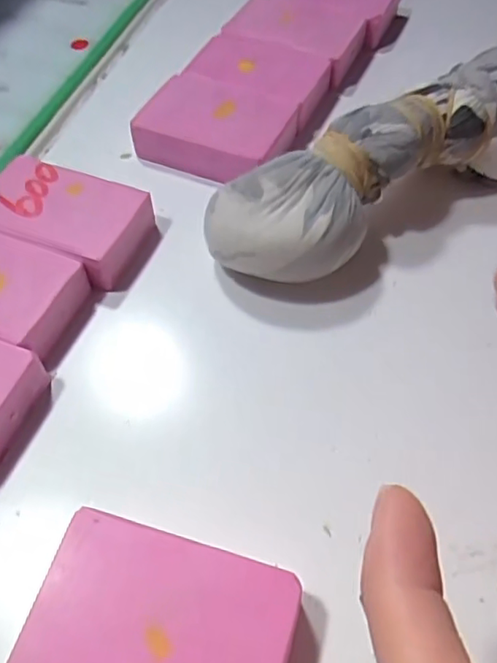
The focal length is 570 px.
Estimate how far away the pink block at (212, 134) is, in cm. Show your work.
Edges: (141, 108), (283, 151)
Actual size ≈ 7.3 cm
Size in pixels = √((283 − 141)² + (151 − 108)²) = 148 px
Distance from the camera = focal length × actual size ÷ size in pixels = 570 × 7.3 ÷ 148 = 28.1 cm
